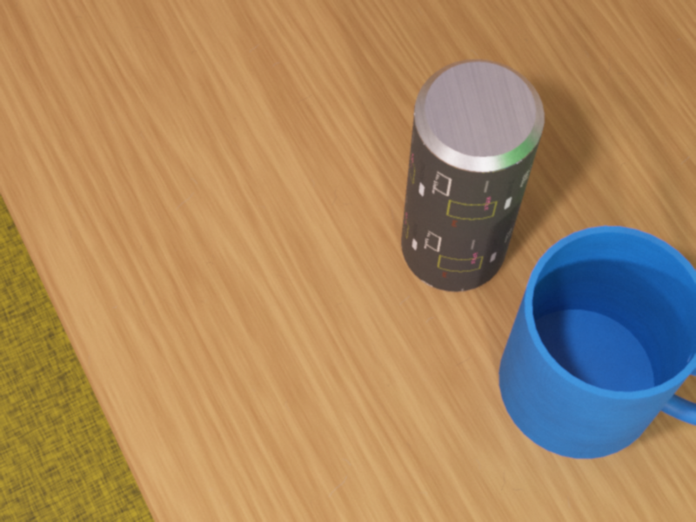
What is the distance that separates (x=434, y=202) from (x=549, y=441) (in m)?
0.13

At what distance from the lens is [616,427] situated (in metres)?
0.53

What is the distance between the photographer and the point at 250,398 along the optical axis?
1.914 feet

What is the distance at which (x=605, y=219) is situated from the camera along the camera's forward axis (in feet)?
2.04

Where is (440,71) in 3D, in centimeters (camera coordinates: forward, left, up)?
(50.3, -3.8, 7.8)

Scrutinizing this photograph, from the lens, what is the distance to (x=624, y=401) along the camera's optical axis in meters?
0.49

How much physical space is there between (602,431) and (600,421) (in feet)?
0.05

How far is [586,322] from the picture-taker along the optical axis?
0.60 m

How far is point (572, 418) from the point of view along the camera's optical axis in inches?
20.55

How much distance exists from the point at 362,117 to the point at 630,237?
182 mm

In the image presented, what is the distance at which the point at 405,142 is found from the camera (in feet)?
2.10

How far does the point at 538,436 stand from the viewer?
0.56m

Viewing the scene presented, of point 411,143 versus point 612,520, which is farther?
point 612,520

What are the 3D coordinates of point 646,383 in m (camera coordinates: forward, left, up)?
(0.583, -0.143, -0.058)

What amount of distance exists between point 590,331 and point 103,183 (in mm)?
258

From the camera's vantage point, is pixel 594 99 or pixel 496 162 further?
pixel 594 99

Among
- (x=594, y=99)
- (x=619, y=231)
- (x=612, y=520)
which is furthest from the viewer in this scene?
(x=594, y=99)

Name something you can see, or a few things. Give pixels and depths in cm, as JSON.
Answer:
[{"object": "can", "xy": [468, 171], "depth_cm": 48.8}]
